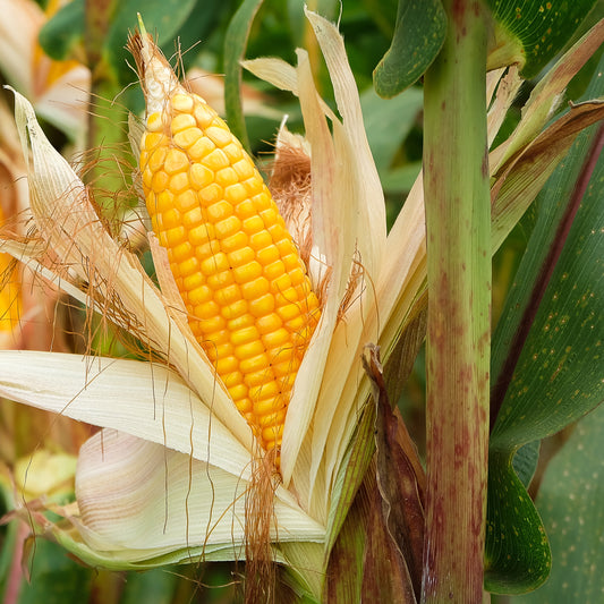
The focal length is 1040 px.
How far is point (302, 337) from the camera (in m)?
0.414
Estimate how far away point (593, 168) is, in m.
0.439
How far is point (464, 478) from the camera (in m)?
0.338
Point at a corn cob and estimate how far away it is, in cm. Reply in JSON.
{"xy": [223, 246], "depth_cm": 40.1}
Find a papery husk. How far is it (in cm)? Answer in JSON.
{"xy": [109, 270], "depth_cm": 41.1}
